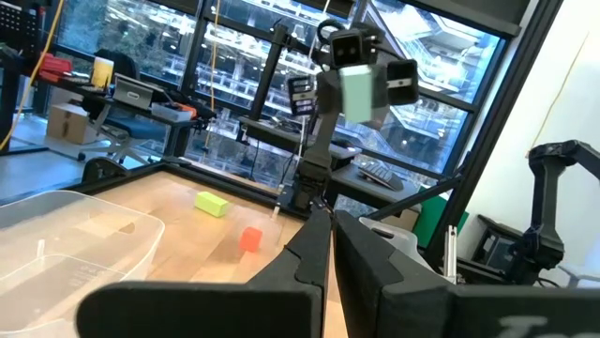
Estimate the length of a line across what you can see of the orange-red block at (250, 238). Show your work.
Actual size ≈ 4.1 cm
Opposite edges: (248, 251), (252, 227)
Apparent size = √((252 − 248)² + (251 − 227)²) = 24 px
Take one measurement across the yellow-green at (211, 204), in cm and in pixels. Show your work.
Actual size ≈ 7.4 cm
Opposite edges: (195, 196), (226, 211)
Apparent size = √((226 − 195)² + (211 − 196)²) = 34 px
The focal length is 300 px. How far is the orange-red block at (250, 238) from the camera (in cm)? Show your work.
Depth = focal length × actual size / apparent size = 300 × 4.1 / 24 = 51.2 cm
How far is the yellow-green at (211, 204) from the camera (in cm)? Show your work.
Depth = focal length × actual size / apparent size = 300 × 7.4 / 34 = 65.3 cm
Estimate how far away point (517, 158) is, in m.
2.77
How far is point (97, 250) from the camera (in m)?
0.40
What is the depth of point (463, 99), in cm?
340.7
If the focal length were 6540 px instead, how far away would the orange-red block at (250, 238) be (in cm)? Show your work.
Depth = focal length × actual size / apparent size = 6540 × 4.1 / 24 = 1117.2 cm
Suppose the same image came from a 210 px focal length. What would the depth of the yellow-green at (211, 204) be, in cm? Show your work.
Depth = focal length × actual size / apparent size = 210 × 7.4 / 34 = 45.7 cm
